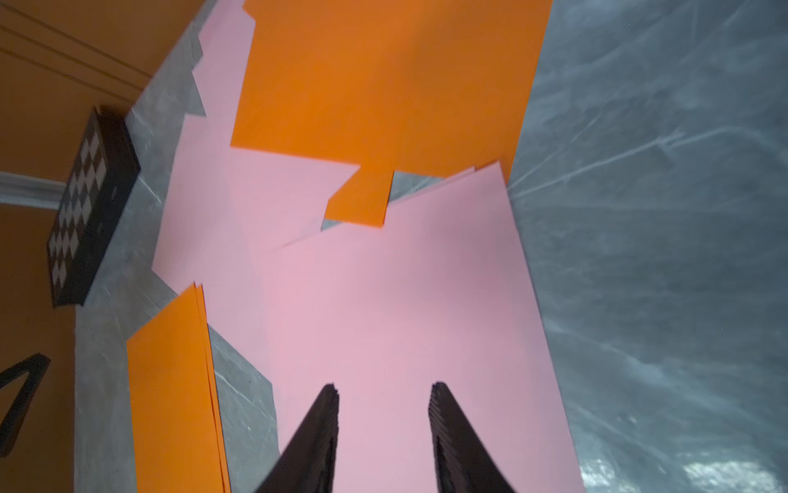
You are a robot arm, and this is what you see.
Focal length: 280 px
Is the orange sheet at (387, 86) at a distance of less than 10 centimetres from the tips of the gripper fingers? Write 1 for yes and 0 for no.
0

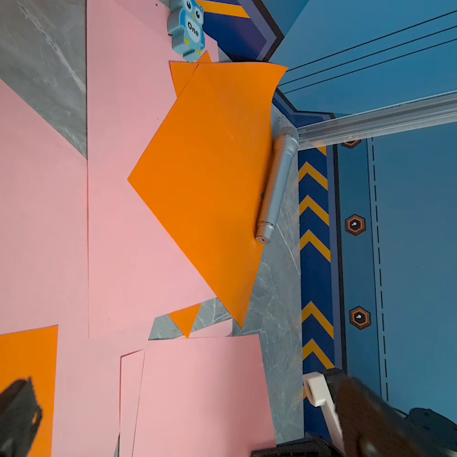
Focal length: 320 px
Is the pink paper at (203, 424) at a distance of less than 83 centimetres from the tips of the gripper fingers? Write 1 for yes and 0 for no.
1

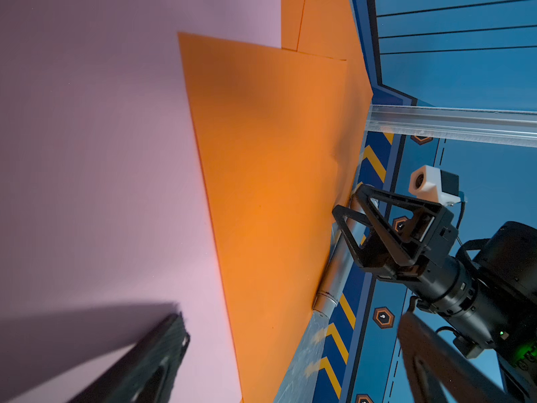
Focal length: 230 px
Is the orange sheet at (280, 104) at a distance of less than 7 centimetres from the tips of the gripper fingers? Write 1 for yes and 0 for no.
0

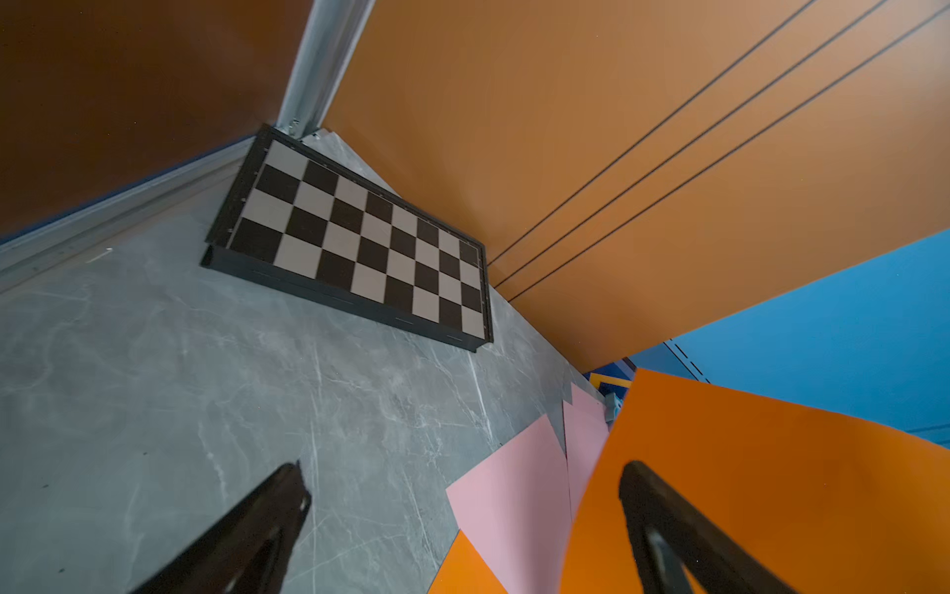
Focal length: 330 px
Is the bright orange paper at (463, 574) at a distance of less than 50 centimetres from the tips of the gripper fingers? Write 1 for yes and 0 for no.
1

